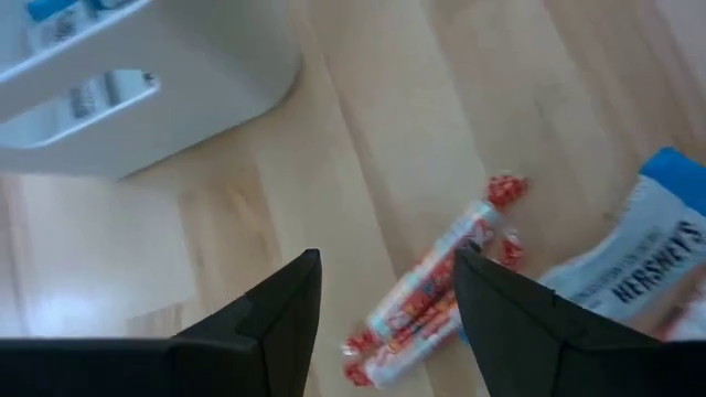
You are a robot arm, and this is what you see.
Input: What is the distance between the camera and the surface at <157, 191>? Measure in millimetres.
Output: 168 millimetres
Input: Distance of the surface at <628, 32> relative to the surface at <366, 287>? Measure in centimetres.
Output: 14 centimetres
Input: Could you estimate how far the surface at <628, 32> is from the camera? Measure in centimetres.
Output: 13 centimetres
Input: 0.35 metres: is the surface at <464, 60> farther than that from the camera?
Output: no
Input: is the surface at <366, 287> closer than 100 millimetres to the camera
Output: no
